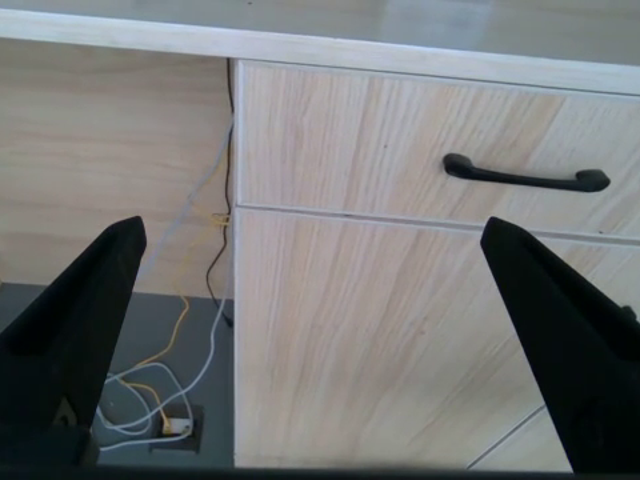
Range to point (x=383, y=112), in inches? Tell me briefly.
Point (x=383, y=112) has a depth from the camera of 12 in.
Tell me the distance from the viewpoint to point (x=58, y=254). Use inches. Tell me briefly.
The camera sees point (x=58, y=254) at a depth of 46 in.
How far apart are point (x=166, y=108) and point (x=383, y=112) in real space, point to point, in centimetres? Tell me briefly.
The distance separating point (x=166, y=108) and point (x=383, y=112) is roughly 68 cm.
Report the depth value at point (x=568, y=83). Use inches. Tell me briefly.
The camera is separated from point (x=568, y=83) by 12 in.
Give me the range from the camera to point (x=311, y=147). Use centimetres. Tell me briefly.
The distance from the camera to point (x=311, y=147) is 33 cm.
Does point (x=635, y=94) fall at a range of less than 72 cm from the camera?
yes
